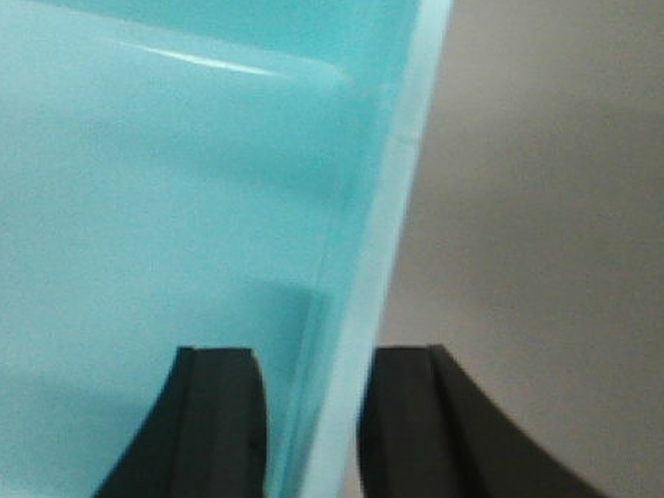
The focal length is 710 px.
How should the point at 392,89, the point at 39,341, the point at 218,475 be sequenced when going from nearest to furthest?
1. the point at 218,475
2. the point at 392,89
3. the point at 39,341

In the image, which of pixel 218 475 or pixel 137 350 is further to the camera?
pixel 137 350

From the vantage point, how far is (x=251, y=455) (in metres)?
0.09

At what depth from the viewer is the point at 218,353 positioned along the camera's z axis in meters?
0.10

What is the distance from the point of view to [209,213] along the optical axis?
203 mm

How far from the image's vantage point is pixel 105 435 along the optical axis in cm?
19.5

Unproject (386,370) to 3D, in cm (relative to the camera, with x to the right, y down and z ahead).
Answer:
(0.8, 1.7, 10.1)

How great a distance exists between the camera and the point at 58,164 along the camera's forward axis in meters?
0.20

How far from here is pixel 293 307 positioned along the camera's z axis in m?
0.20

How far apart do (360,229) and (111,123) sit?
0.12m

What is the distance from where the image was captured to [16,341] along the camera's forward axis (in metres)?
0.20

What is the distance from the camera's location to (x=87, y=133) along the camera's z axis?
201mm

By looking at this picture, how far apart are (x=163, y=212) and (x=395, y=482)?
134mm

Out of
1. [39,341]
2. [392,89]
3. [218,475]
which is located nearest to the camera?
[218,475]

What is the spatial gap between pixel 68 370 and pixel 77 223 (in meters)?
0.04

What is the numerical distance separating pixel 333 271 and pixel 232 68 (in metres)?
0.07

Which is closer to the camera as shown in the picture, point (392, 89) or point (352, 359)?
point (352, 359)

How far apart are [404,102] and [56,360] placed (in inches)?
5.29

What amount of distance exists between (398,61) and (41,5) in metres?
0.14

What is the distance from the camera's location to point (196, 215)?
0.665 ft

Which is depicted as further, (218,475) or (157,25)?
(157,25)

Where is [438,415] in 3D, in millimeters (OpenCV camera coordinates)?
(14, 22, 95)

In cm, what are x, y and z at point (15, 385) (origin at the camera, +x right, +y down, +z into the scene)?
(-8.5, 3.7, 19.3)
